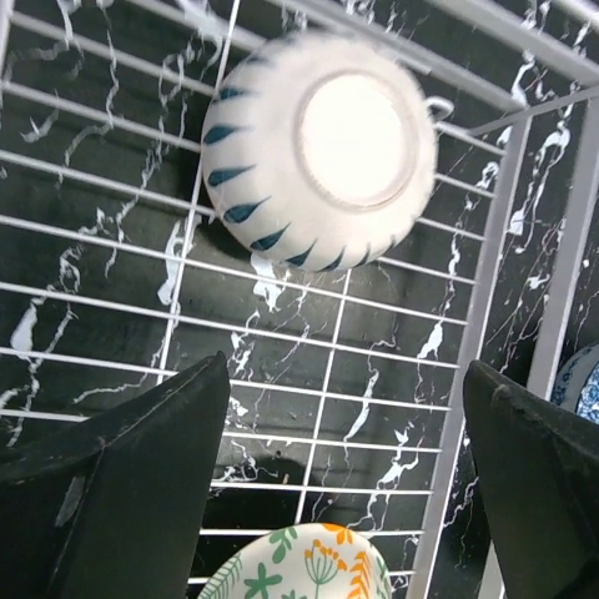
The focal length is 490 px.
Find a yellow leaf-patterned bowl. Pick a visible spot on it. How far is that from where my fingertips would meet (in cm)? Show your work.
Where the fingertips would meet: at (343, 365), depth ≈ 14.9 cm
Yellow leaf-patterned bowl: at (303, 560), depth ≈ 24.6 cm
Forward = object depth - fingertip depth = 24.6 - 14.9 = 9.7 cm
Right of the fingertips ≈ -2.1 cm
Down from the fingertips ≈ 11.2 cm
Straight-line distance = sqrt(forward^2 + right^2 + down^2) = sqrt(9.7^2 + (-2.1)^2 + 11.2^2) = 15.0 cm
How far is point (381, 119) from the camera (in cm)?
20.2
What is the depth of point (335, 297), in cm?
30.8
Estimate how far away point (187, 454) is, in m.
0.111
